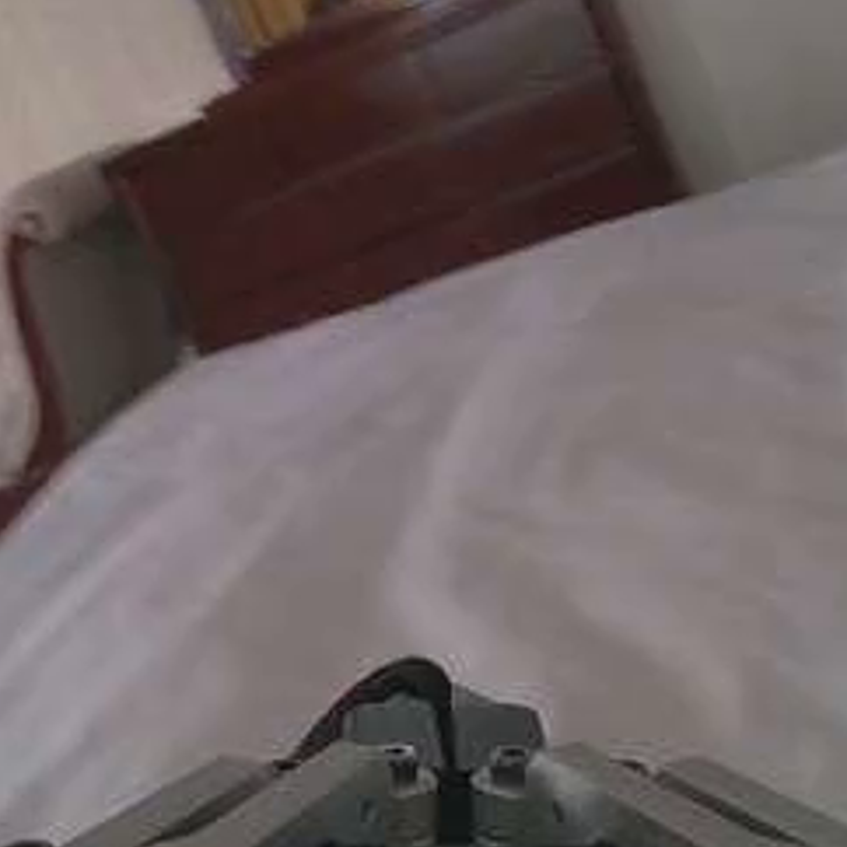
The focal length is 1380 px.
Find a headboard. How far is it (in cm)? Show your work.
Location: (467, 124)
Opposite edges: (144, 230), (632, 66)
Apparent size = √((632 − 144)² + (230 − 66)²) = 515 px
True size ≈ 108.4 cm
Distance = focal length × true size ÷ apparent size = 1380 × 108.4 ÷ 515 = 290.5 cm
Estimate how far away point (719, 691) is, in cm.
51.4
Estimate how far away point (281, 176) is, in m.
2.883
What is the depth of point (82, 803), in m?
0.635
